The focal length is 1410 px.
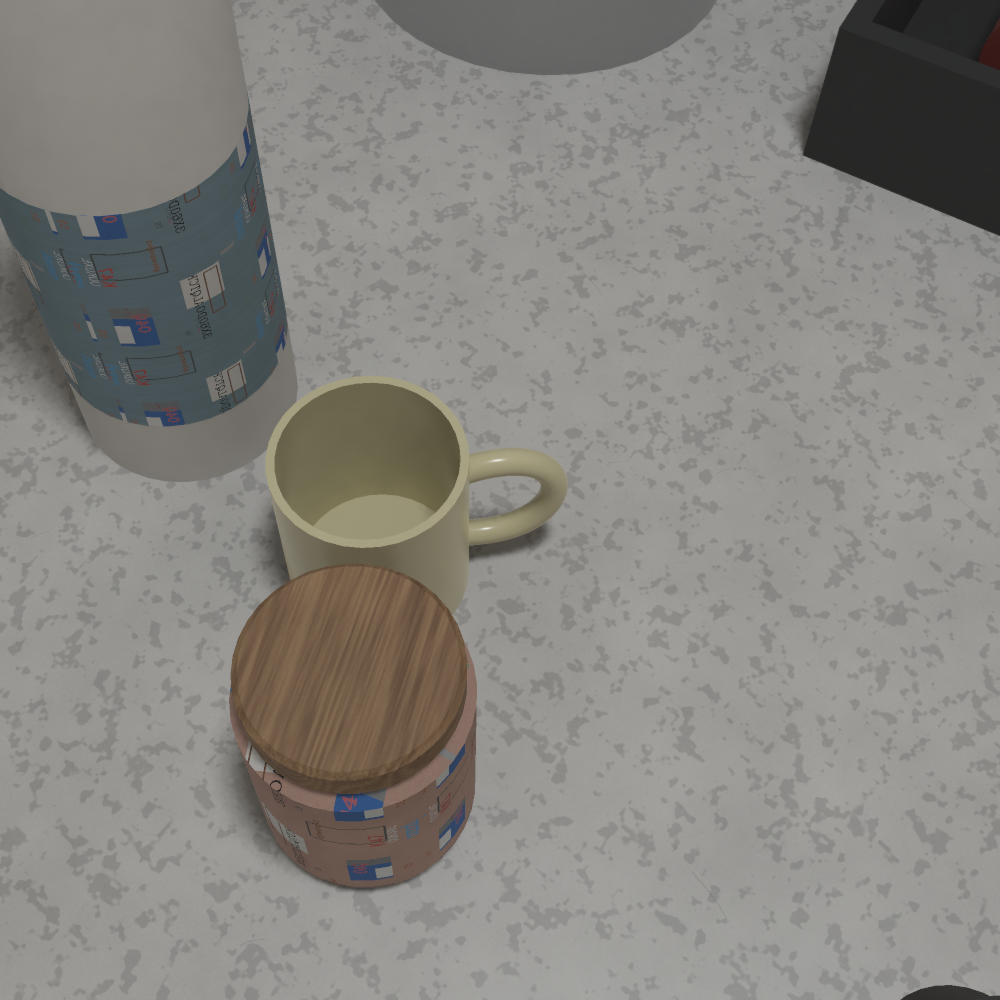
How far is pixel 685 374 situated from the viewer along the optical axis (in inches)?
23.33

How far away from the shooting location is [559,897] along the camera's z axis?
0.48 meters

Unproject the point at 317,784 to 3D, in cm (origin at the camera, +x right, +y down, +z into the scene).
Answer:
(-5.1, 8.0, 39.6)

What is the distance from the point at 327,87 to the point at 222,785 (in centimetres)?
34.8

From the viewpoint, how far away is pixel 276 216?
0.63 meters

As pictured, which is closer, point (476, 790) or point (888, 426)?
point (476, 790)

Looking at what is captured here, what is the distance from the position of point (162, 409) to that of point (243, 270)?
0.221ft

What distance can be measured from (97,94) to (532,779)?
26.9cm

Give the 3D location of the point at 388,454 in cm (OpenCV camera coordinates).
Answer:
(-4.2, -1.7, 52.9)

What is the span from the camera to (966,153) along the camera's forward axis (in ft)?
2.00

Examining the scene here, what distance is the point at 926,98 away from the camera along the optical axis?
59.9cm

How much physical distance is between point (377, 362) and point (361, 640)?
0.21 meters

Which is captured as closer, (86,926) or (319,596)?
(319,596)

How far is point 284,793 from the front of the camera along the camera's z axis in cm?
40.7

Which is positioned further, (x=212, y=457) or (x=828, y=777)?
(x=212, y=457)

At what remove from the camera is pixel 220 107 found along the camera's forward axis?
1.391 ft

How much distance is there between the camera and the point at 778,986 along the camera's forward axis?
466 mm
